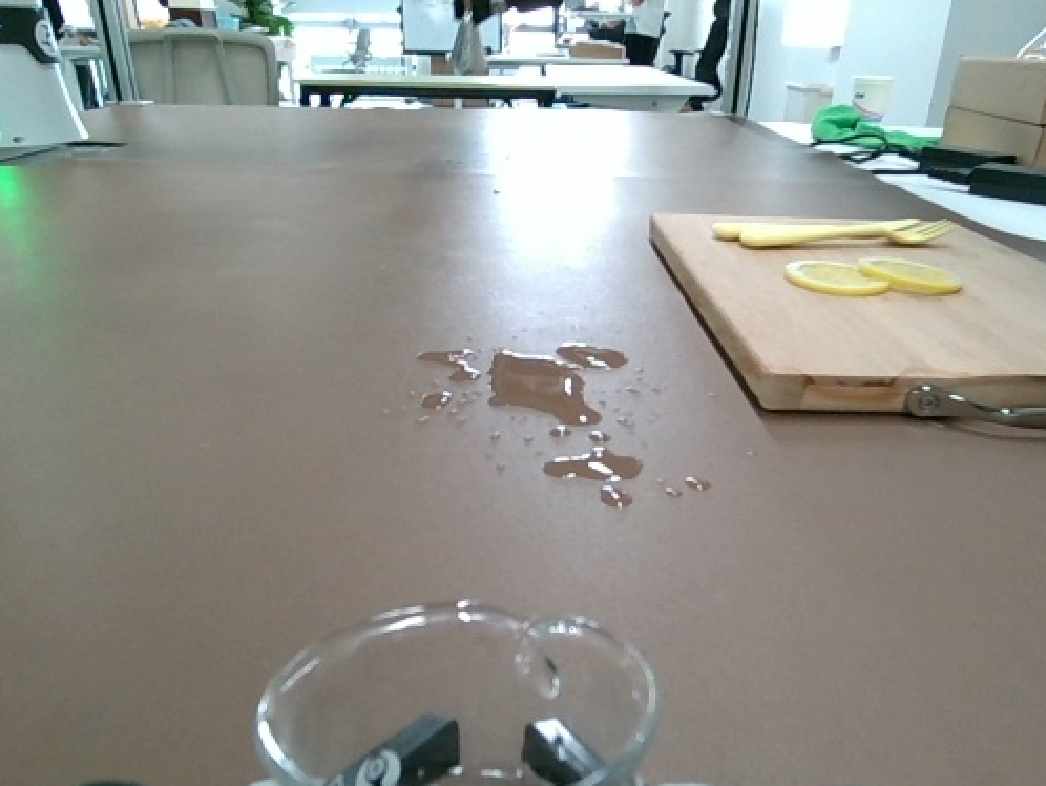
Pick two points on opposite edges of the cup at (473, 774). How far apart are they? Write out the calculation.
Real span: about 5.2 cm
Endpoints: (272, 774), (635, 774)
Span in pixels = 635 - 272 = 363 px
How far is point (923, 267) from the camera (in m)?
0.478
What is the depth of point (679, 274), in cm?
50.4
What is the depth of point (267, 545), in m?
0.245
